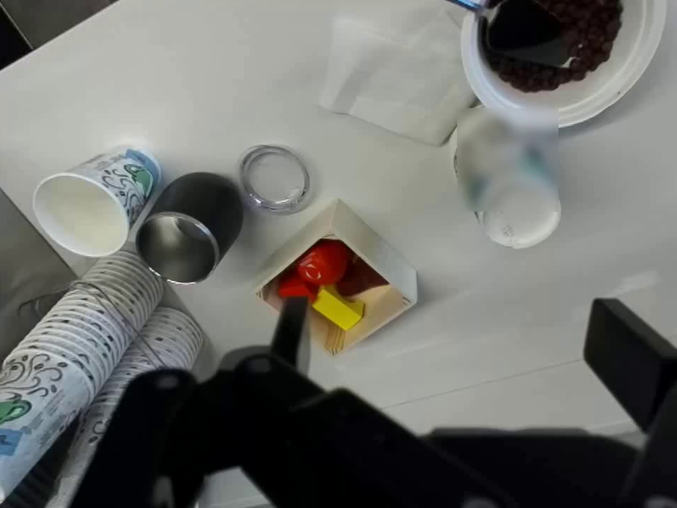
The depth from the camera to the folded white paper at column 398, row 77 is 486 mm.
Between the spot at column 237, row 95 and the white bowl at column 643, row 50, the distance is 363 mm.
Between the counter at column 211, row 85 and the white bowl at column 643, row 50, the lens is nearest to the white bowl.
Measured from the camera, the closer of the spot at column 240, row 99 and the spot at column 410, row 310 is the spot at column 240, row 99.
